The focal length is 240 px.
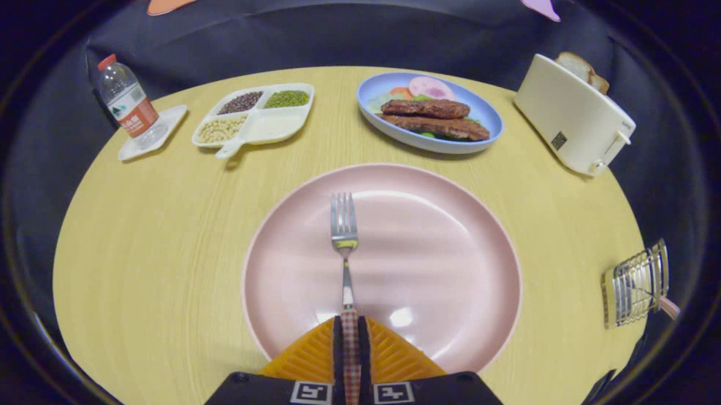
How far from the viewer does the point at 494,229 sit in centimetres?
17.1

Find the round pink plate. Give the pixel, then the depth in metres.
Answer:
(439,258), 0.173 metres

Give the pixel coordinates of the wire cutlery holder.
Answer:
(636, 284)

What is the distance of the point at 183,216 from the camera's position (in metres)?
0.192

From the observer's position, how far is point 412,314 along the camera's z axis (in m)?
0.147

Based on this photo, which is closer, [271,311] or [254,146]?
[271,311]

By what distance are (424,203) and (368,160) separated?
83 mm

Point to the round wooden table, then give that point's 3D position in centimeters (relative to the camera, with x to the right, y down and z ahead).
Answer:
(161, 244), at (-20.2, 4.3, 17.1)

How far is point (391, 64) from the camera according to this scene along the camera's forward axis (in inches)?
19.52

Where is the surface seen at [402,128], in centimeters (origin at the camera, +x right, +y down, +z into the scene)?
(4.3, -8.9, 23.3)

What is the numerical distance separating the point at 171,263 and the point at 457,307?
254 mm

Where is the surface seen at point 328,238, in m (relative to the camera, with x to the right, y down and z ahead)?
(-0.025, 0.032, 0.178)

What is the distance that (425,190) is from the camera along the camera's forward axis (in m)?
0.201

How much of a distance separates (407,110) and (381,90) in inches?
4.20

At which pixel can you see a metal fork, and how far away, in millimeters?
[344,244], 175 millimeters

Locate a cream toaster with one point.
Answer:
[574,120]

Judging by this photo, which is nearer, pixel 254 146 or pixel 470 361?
pixel 470 361

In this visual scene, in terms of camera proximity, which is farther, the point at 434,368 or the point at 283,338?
the point at 283,338

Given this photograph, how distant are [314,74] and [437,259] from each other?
1.413 feet

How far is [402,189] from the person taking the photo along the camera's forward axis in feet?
0.670

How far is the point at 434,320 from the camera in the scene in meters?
0.143

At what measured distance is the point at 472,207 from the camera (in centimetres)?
18.3

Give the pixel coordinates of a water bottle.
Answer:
(128, 101)
